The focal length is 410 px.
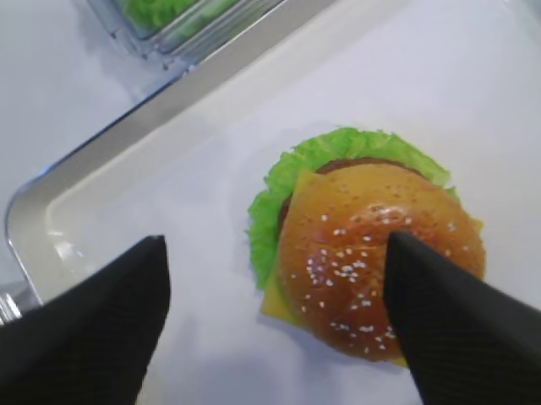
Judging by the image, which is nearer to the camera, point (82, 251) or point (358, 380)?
point (358, 380)

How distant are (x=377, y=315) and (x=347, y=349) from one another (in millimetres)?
26

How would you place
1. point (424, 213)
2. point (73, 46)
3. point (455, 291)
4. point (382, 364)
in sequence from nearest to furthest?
point (455, 291) < point (424, 213) < point (382, 364) < point (73, 46)

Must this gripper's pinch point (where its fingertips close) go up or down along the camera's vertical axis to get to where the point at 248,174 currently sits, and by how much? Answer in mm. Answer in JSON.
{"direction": "up", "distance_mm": 34}

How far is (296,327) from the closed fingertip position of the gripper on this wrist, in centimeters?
15.5

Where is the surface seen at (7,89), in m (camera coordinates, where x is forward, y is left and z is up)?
(0.316, 0.200, 0.071)

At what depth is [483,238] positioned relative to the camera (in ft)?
0.778

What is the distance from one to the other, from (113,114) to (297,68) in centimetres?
13.5

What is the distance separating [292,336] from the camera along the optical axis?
0.860 ft

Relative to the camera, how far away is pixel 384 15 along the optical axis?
24.9 cm

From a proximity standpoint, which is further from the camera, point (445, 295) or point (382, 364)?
point (382, 364)

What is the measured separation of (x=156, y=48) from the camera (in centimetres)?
22.2

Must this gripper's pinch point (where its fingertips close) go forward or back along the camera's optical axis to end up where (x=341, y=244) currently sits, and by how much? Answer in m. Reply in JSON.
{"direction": "forward", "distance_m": 0.055}

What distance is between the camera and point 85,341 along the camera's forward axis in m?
0.074

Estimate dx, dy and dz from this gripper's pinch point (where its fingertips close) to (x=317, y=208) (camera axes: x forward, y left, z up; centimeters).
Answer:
(6.4, -2.0, 1.7)

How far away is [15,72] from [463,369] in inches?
13.77

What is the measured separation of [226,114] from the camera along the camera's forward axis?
0.272 metres

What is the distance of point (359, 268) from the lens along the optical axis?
174mm

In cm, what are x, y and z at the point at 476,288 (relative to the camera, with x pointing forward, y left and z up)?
(8.5, -4.2, -2.1)

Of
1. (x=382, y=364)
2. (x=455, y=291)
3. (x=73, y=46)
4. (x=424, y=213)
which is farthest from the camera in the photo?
(x=73, y=46)

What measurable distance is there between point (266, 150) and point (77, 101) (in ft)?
0.481

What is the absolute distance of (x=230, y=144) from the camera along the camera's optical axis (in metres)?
0.271

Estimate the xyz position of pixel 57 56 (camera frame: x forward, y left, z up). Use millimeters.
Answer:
(306, 157, 93)

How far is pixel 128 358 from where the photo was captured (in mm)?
94

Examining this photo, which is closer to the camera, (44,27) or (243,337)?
(243,337)

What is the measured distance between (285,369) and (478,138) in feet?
0.597

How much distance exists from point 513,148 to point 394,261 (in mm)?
164
